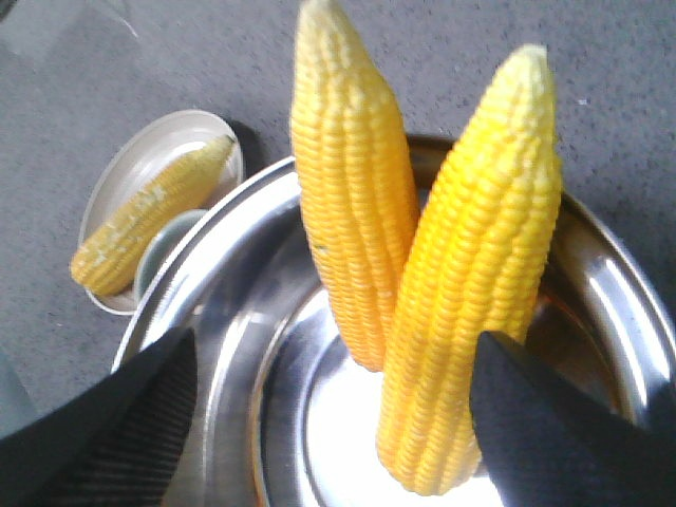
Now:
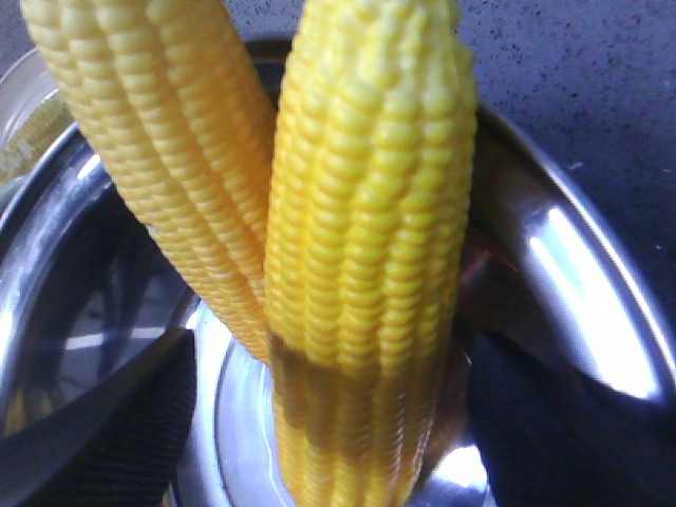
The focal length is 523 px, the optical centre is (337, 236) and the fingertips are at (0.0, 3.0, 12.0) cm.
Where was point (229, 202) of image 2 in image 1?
[382, 236]
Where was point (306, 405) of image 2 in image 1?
[421, 374]
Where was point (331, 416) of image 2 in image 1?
[438, 384]
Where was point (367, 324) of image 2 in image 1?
[479, 316]
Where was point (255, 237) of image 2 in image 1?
[390, 261]
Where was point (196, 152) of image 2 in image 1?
[374, 203]
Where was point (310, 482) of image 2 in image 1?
[408, 440]
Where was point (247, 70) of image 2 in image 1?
[407, 157]
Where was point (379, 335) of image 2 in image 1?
[484, 325]
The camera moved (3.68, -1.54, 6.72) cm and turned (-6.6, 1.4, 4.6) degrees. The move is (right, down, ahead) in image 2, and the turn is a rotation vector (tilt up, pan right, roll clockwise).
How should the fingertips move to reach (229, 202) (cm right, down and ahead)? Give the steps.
In image 1: (382, 236)
Lens distortion: small
Corrected for the turn = (382, 236) rotated by (6.6, -1.4, -4.6) degrees = (367, 172)
Shift in x = 367 − 229 = 138 px
Pixels from centre = 367 − 337 = 30 px
Depth = (focal length × move right − pixels from centre × move ahead) ÷ shift = (523 × 3.68 − 30 × 6.72) ÷ 138 = (1924.64 − 201.6) ÷ 138 = 1723.04 ÷ 138 = 12.5 cm
Right of the camera = (x − centre x) × depth ÷ focal length = (229 − 337) × 12.5 ÷ 523 = -2.6 cm
Down from the camera = (y − centre y) × depth ÷ focal length = (202 − 236) × 12.5 ÷ 523 = -0.8 cm
From the fingertips = (right, down, depth) − fingertips = (-2.6, -0.8, 12.5) − (0.0, 3.0, 12.0) = (-2.6, -3.8, 0.5) cm
If I closed now, would that point be between the fingertips? no
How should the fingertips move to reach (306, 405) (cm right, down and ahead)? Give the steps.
In image 1: (421, 374)
Lens distortion: small
Corrected for the turn = (421, 374) rotated by (6.6, -1.4, -4.6) degrees = (414, 304)
Shift in x = 414 − 306 = 108 px
Pixels from centre = 414 − 337 = 77 px
Depth = (focal length × move right − pixels from centre × move ahead) ÷ shift = (523 × 3.68 − 77 × 6.72) ÷ 108 = (1924.64 − 517.44) ÷ 108 = 1407.2 ÷ 108 = 13.0 cm
Right of the camera = (x − centre x) × depth ÷ focal length = (306 − 337) × 13.0 ÷ 523 = -0.8 cm
Down from the camera = (y − centre y) × depth ÷ focal length = (405 − 236) × 13.0 ÷ 523 = 4.2 cm
From the fingertips = (right, down, depth) − fingertips = (-0.8, 4.2, 13.0) − (0.0, 3.0, 12.0) = (-0.8, 1.2, 1.0) cm
If I closed now, would that point be between the fingertips? maybe
